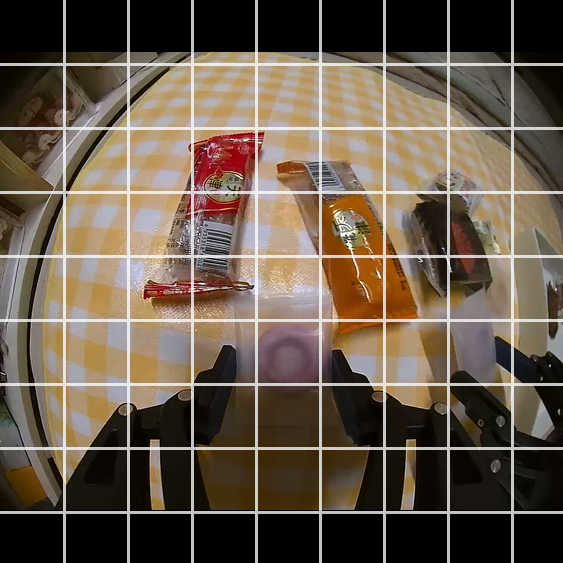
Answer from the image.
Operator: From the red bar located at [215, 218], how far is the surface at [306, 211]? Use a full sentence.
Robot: The estimated distance from the surface at [306, 211] to the red bar located at [215, 218] is 6.0 centimetres.
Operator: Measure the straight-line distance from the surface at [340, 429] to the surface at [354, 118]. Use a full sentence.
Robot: The straight-line distance between the surface at [340, 429] and the surface at [354, 118] is 28.2 centimetres.
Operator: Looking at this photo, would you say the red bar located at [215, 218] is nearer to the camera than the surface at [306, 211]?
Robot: yes
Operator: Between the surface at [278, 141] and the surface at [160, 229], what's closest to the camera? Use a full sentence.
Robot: Looking at the surface at [278, 141] and the surface at [160, 229], the camera sits closer to the surface at [160, 229].
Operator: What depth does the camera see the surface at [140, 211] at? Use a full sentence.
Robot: The distance between the lens and the surface at [140, 211] is 12.7 centimetres.
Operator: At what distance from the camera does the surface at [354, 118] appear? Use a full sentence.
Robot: Along the camera's viewing axis, the surface at [354, 118] is 17.2 centimetres out.
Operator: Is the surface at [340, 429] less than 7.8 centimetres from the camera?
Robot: no
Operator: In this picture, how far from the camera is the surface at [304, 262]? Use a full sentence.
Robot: Relative to the camera, the surface at [304, 262] sits at a depth of 13.4 centimetres.
